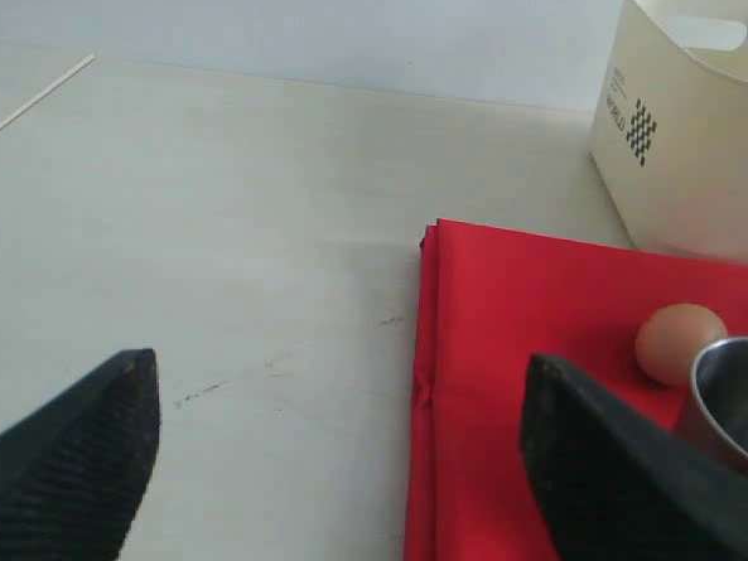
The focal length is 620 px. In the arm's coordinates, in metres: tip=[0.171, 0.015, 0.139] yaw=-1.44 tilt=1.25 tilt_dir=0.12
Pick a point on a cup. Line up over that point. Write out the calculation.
Cup: pixel (723, 386)
Going straight down, the gripper lands: below the picture
Gap right in the picture: about 0.161 m
Gap up in the picture: about 0.088 m
Picture right, in the arm's axes = (cos(yaw), sin(yaw)) = (cos(-1.44), sin(-1.44)) = (0.130, -0.991)
Picture up, in the arm's axes = (-sin(yaw), cos(yaw)) = (0.991, 0.130)
Move = gap right * picture right + gap up * picture up = 0.161 * (0.130, -0.991) + 0.088 * (0.991, 0.130) = (0.108, -0.148) m
New position = tip + move = (0.171, 0.015) + (0.108, -0.148) = (0.279, -0.133) m
Distance to move = sqrt(0.108^2 + (-0.148)^2) = 0.183 m
Lined up already (within 0.02 m)? 0.183 >= 0.02, so no
